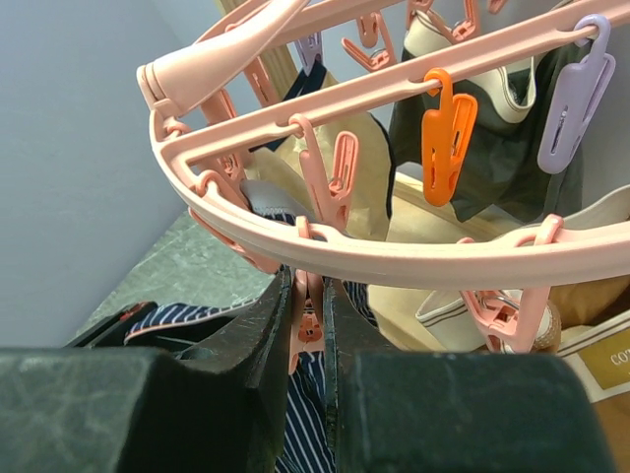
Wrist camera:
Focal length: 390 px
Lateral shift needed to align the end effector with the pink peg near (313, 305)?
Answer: Right by 0.002 m
